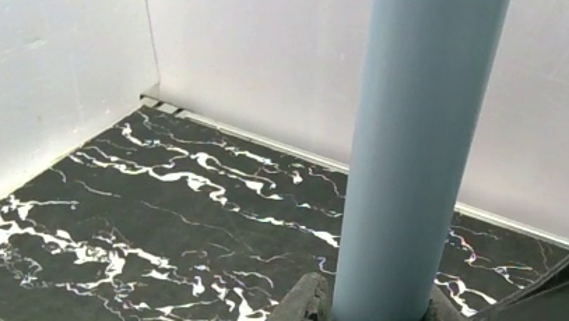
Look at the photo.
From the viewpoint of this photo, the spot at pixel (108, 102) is 77 cm away.
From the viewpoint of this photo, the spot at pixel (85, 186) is 65 cm away.
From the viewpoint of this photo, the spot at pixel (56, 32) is 67 cm away.
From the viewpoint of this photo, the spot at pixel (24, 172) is 66 cm away.
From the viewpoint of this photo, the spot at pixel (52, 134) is 70 cm away.
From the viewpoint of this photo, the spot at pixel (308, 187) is 67 cm away.
